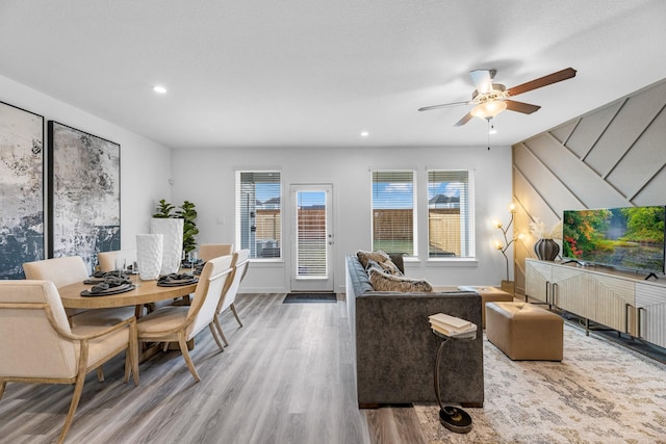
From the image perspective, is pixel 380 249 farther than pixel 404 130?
Yes

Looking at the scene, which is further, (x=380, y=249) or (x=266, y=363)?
(x=380, y=249)

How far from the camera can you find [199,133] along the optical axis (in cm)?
442

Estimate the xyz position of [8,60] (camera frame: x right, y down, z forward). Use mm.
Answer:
(-2677, -1332, 2404)

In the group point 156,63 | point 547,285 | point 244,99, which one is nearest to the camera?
point 156,63

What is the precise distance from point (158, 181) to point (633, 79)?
20.7ft

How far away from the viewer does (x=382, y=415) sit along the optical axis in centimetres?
190

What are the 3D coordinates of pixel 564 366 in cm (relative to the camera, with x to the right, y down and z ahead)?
(199, 124, 250)

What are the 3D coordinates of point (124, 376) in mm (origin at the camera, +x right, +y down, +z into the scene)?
(-1690, 1256, 2357)

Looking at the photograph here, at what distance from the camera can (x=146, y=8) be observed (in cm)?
182

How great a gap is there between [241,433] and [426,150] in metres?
4.94

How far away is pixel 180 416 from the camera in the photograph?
1.90 m

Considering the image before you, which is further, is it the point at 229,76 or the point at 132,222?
the point at 132,222

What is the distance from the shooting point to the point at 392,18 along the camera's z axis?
192 centimetres

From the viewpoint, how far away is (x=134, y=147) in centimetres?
442

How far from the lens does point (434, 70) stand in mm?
2572

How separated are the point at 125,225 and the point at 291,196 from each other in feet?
8.41

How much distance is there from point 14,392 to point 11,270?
1.10m

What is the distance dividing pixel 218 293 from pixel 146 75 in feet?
6.87

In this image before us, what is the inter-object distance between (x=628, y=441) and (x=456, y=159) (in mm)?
4404

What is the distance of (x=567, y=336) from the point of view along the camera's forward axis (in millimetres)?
3184

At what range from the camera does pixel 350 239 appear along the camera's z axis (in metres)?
5.31

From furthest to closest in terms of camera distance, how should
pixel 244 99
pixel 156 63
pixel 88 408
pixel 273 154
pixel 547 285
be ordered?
pixel 273 154 → pixel 547 285 → pixel 244 99 → pixel 156 63 → pixel 88 408
